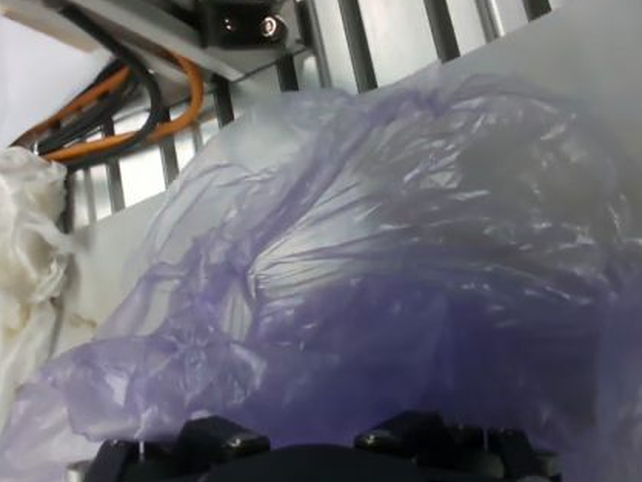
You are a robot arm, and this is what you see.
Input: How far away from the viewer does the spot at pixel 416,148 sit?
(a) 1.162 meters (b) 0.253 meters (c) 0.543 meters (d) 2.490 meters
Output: b
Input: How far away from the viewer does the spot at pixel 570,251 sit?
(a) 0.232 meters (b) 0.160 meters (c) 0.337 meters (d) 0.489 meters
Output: a
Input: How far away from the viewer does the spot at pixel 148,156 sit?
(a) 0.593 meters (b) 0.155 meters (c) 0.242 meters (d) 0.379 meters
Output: d
